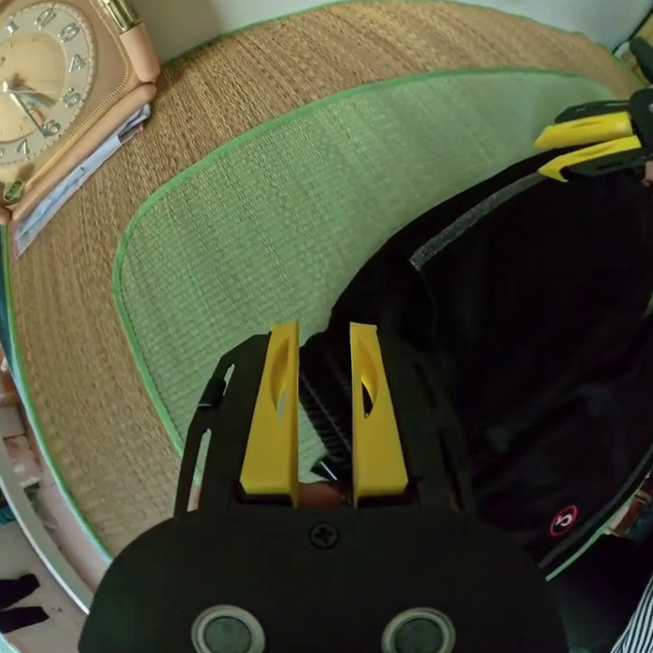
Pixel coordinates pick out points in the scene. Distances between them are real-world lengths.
Going straight from the spot at pixel <322, 302> to the spot at pixel <450, 175> covers 16.8 centimeters.
Relative to the camera, the spot at pixel <226, 292> sits at a depth of 20.6 centimeters.
Relative to the camera, the spot at pixel <322, 302> sits at a depth of 20.4 centimeters.
The distance from the camera to the spot at pixel <450, 175> comes out to 20.5 centimeters.
